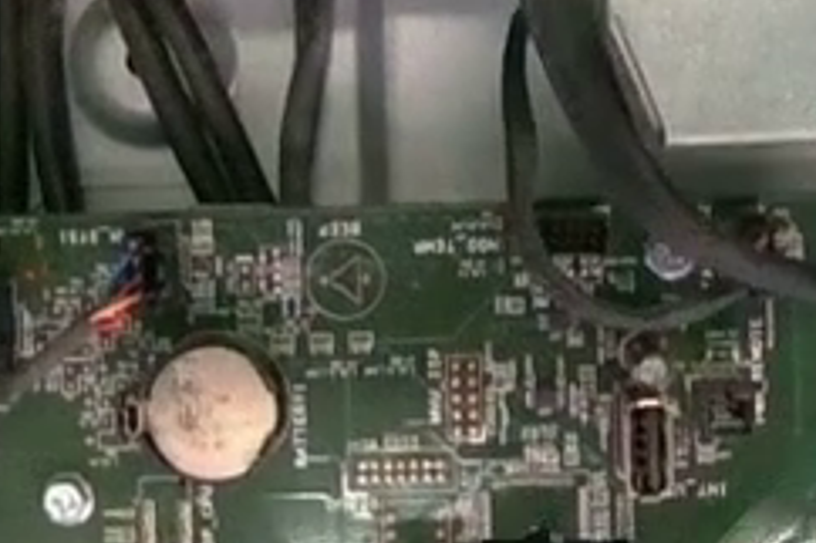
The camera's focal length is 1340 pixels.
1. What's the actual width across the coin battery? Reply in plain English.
Side to side, the width of the coin battery is about 2.1 cm.
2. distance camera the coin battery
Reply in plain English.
The coin battery is at a depth of 20.2 cm.
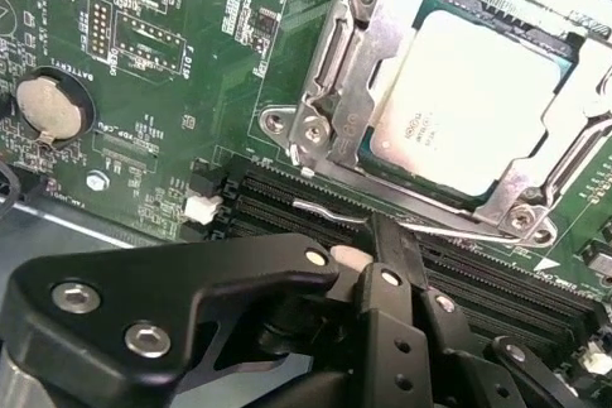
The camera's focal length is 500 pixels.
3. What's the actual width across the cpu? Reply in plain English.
Side to side, the width of the cpu is about 4.4 cm.
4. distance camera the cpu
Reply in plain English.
The cpu is at a depth of 13.5 cm.
